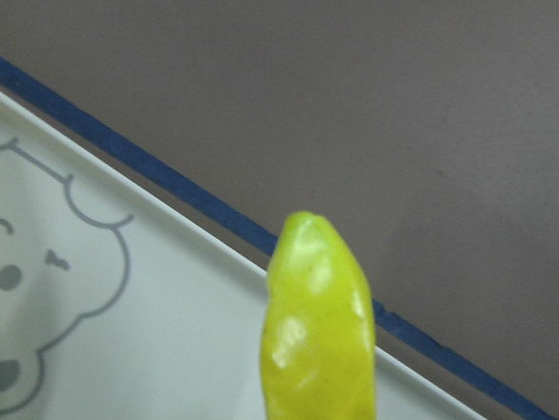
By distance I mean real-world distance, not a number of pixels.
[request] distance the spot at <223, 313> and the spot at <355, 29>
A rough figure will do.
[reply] Around 155mm, point to point.
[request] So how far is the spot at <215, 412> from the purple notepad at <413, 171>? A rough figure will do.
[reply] I can't see the purple notepad here.
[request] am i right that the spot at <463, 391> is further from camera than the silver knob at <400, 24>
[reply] I'd need a view that shows the silver knob, and this one doesn't.
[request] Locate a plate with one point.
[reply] <127, 366>
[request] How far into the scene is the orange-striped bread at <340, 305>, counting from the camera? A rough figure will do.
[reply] I don't see any orange-striped bread in this image.
